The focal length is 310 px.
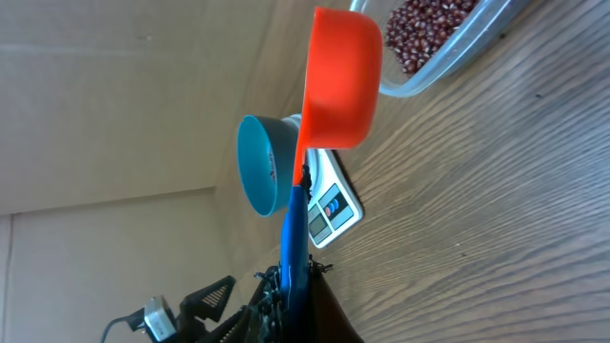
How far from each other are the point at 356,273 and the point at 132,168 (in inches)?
30.04

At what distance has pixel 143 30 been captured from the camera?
0.55 metres

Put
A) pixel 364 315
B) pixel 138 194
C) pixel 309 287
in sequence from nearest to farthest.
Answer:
pixel 309 287 < pixel 364 315 < pixel 138 194

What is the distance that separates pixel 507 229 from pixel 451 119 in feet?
0.37

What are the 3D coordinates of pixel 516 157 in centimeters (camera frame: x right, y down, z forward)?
(17.8, -1.0, 25.6)

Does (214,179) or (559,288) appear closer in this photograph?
(559,288)

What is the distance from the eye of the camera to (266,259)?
32.27 inches

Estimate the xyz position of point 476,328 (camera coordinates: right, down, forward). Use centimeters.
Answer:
(17.6, 16.0, 31.1)

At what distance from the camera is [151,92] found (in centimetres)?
67.9

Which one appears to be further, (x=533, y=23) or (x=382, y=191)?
(x=382, y=191)

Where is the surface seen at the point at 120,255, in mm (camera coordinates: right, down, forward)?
(-621, 293, 1048)

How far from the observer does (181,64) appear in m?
0.64

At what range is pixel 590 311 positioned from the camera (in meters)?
0.23

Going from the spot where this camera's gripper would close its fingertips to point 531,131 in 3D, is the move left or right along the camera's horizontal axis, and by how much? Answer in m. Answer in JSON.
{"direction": "right", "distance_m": 0.182}

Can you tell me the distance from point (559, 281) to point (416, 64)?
21.4 centimetres

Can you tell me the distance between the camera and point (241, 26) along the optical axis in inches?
23.88

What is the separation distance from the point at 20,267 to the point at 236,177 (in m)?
0.71

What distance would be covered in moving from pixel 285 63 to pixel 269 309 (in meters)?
0.56

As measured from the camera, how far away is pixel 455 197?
311 mm

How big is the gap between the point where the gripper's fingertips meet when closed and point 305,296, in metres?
0.02

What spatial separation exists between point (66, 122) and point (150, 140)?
0.632 feet

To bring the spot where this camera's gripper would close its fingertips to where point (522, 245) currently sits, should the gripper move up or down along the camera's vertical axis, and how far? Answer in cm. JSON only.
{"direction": "down", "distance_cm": 2.9}

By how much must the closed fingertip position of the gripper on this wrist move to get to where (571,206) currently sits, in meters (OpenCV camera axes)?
(0.200, -0.008, 0.133)

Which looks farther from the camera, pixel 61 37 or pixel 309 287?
pixel 61 37

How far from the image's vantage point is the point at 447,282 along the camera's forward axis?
1.096 ft

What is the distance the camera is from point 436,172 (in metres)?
0.33

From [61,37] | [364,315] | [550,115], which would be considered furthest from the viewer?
[61,37]
